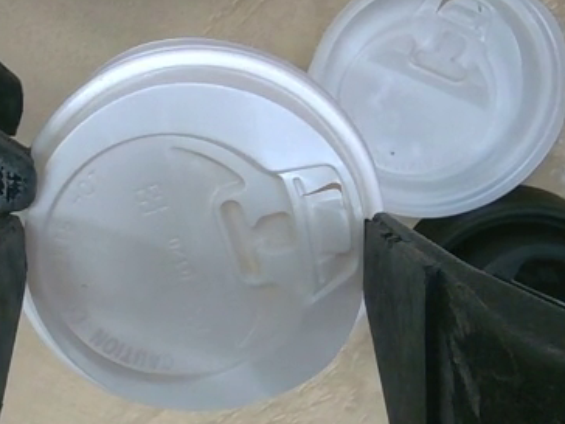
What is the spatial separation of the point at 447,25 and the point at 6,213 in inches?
6.89

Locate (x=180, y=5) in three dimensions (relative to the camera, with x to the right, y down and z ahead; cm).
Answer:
(-3.8, -7.7, 24.4)

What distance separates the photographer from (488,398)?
0.090m

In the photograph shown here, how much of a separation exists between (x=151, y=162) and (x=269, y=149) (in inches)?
0.99

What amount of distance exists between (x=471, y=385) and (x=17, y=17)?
0.703 ft

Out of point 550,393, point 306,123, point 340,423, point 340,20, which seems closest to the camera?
point 550,393

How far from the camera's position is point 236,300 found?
0.153 meters

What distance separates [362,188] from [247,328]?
4.1cm

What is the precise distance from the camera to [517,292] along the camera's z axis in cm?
10.4

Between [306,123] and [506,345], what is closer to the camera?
[506,345]

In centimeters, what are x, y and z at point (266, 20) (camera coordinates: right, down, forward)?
(-0.7, -7.2, 24.9)

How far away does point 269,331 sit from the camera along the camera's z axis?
154 millimetres

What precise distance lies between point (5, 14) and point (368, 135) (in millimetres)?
146

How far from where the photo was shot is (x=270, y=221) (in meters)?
0.146

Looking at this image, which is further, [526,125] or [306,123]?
[526,125]

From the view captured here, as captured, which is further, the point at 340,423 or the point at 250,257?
the point at 340,423

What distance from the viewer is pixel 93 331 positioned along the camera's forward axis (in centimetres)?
15.3

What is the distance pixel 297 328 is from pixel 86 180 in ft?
0.186

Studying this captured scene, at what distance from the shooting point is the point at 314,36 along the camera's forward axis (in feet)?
0.829

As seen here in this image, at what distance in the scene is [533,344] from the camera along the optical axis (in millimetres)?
84

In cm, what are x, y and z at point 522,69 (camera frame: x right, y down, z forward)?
(8.6, -5.3, 25.4)

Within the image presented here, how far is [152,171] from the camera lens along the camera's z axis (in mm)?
142

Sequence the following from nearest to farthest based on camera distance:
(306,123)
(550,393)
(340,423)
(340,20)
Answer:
1. (550,393)
2. (306,123)
3. (340,20)
4. (340,423)
